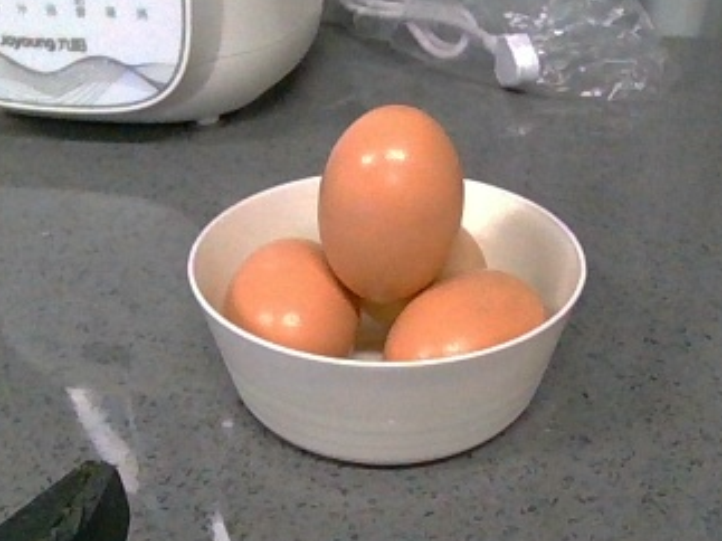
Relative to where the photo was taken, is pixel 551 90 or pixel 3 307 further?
pixel 551 90

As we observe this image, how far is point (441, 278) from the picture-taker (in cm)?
28.3

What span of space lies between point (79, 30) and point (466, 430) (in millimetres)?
298

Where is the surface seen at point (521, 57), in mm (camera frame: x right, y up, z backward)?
(98, 130, -540)

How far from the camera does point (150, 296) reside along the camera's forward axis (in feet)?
1.13

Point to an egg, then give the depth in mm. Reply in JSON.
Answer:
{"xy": [390, 202], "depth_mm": 253}

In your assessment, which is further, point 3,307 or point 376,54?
point 376,54

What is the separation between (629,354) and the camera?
30.7 cm

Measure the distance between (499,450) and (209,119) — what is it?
0.29m

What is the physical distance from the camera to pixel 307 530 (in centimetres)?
23.8

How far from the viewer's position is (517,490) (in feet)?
0.82

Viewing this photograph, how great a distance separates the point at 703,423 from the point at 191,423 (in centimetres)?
16.0

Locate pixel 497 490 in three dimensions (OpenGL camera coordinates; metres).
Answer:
(0.039, -0.062, -0.249)

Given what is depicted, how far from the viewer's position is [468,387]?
236mm

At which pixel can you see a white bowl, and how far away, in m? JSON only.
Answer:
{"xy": [385, 390], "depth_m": 0.230}

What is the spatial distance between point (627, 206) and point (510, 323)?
0.616 feet

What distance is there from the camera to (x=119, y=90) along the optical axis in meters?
0.45

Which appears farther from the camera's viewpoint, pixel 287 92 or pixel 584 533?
pixel 287 92

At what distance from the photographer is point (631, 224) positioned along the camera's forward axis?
0.40 meters
